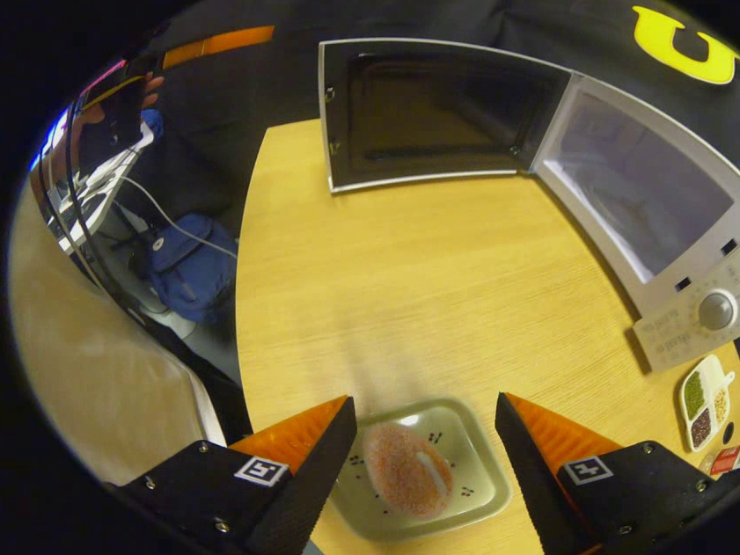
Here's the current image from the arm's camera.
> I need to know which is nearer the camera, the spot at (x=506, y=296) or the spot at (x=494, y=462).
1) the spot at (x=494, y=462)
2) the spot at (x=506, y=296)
1)
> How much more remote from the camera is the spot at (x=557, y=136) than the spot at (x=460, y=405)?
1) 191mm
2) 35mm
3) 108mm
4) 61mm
3)
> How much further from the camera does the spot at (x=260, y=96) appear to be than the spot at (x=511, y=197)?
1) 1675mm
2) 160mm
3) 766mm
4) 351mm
4)
